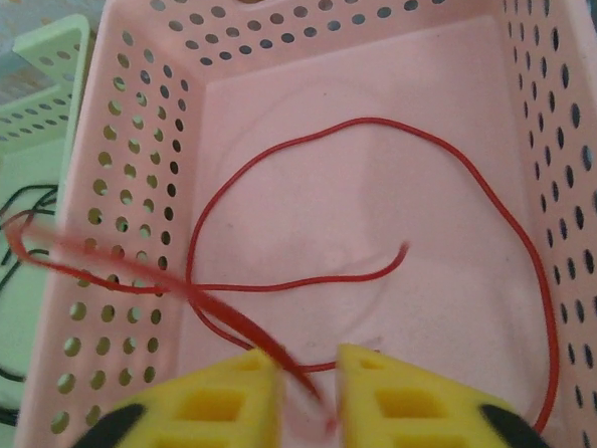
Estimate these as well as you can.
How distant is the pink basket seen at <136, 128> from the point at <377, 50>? About 15 centimetres, straight-line.
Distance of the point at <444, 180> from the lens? Maybe 20 centimetres.
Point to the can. I can't answer that: there isn't a can in the photo.
